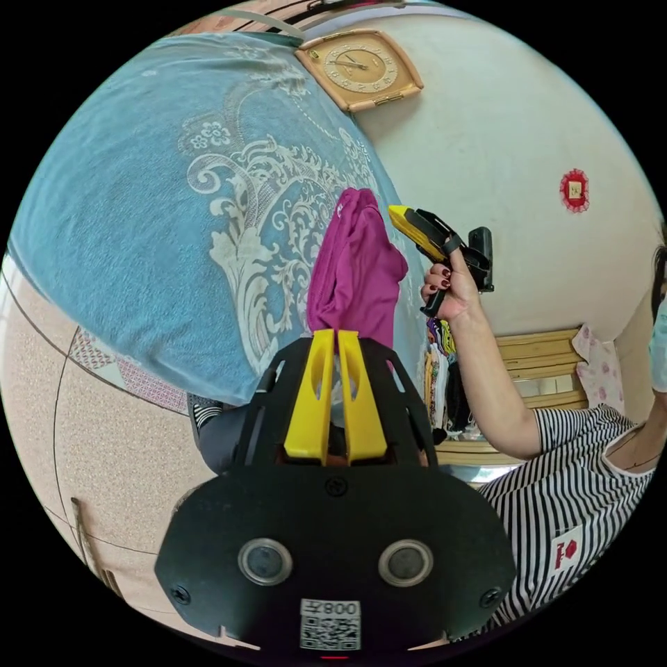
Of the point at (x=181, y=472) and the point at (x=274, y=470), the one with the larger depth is the point at (x=181, y=472).
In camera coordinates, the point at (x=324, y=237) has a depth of 32.2 centimetres.
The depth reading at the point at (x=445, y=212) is 98.5 centimetres.
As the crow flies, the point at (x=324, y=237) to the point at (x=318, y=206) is 6.8 centimetres.
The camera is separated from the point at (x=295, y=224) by 26.2 centimetres.
